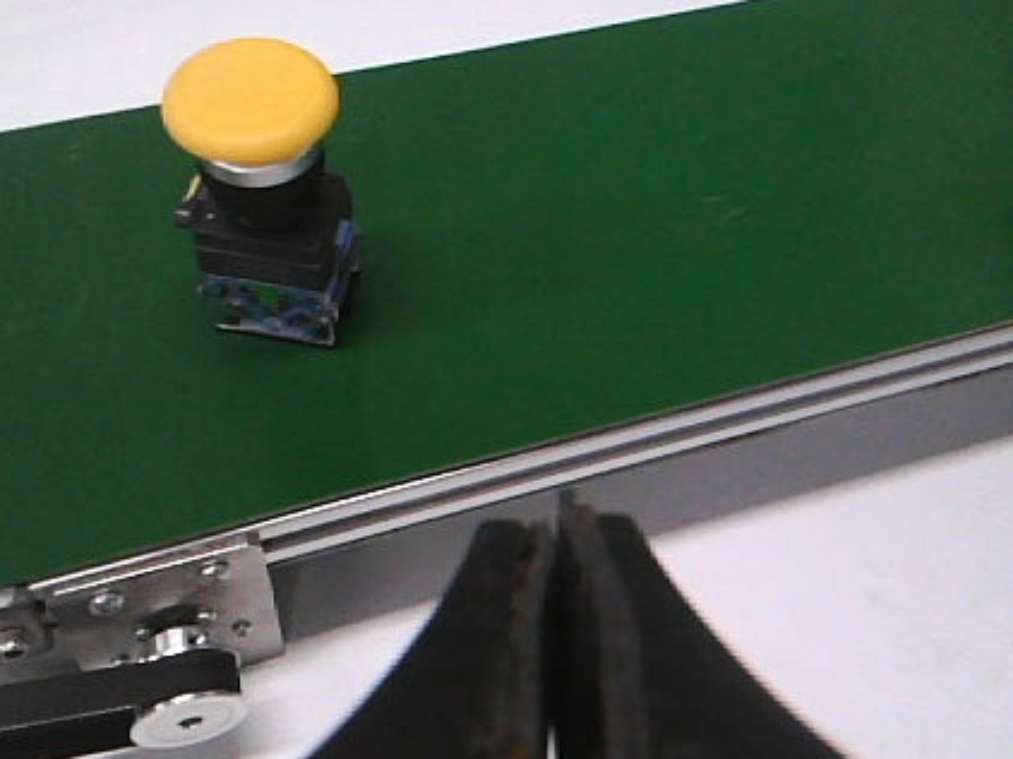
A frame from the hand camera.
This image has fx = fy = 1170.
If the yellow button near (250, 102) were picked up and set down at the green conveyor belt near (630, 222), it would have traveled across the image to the right.
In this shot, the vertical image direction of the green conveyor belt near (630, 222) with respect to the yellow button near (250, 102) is down.
